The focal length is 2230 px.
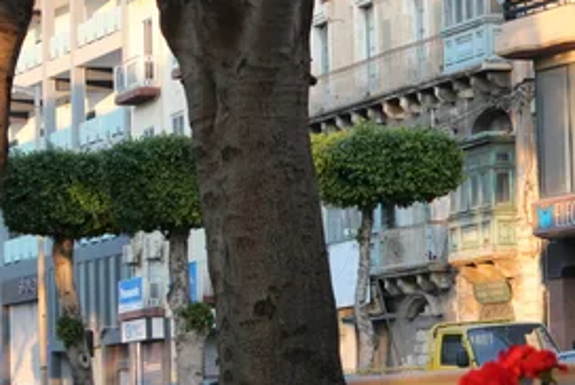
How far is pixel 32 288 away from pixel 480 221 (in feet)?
111

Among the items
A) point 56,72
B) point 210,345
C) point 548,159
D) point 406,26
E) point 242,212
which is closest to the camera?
point 242,212

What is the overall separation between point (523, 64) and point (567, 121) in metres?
3.36

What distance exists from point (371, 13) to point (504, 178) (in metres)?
8.86

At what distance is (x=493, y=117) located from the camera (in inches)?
1923

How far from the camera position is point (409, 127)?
48.6m

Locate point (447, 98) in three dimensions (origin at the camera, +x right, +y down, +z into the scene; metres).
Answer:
(3.61, -2.13, 50.43)

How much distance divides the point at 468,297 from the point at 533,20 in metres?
7.86

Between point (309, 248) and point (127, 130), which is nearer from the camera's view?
point (309, 248)

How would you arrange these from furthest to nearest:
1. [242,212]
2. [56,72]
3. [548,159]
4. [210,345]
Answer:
[56,72]
[210,345]
[548,159]
[242,212]

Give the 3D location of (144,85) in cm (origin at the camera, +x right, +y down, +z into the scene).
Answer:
(-438, -328, 6899)

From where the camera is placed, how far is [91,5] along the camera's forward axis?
79.4 meters

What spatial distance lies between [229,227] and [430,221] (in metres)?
40.0

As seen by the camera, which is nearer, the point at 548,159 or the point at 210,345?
the point at 548,159

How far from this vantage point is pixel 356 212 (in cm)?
5478

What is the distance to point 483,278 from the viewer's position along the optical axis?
48333mm

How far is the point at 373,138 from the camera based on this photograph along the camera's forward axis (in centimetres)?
4662

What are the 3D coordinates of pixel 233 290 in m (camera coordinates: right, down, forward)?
(-0.27, 0.50, 11.39)

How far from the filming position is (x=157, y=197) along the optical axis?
47093mm

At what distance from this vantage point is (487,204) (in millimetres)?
48720

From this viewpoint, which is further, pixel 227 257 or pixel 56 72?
pixel 56 72

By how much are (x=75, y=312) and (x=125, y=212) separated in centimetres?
408

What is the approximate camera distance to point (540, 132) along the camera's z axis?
1774 inches
